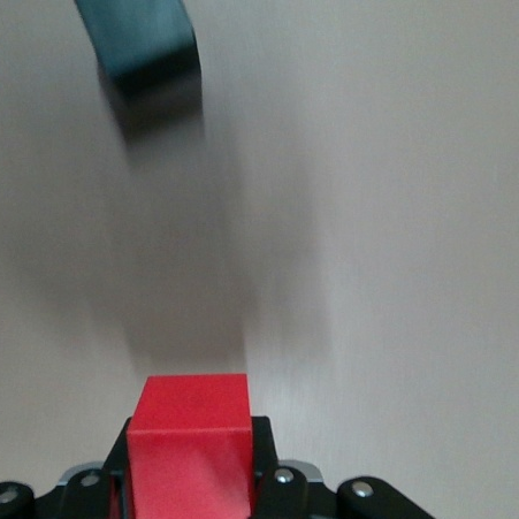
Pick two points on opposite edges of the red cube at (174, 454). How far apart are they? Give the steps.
True size: about 3.3 cm
Edges: (128, 455), (252, 453)
Size in pixels = sqrt((252 - 128)^2 + (455 - 453)^2) = 124 px
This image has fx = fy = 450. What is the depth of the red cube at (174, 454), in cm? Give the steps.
Distance from the camera = focal length * true size / size in pixels = 450 * 3.3 / 124 = 12.0 cm
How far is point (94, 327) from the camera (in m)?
0.194
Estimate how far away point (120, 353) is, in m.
0.195
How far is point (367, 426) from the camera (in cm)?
19.8
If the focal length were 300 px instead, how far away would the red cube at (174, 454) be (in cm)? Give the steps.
Distance from the camera = focal length * true size / size in pixels = 300 * 3.3 / 124 = 8.0 cm
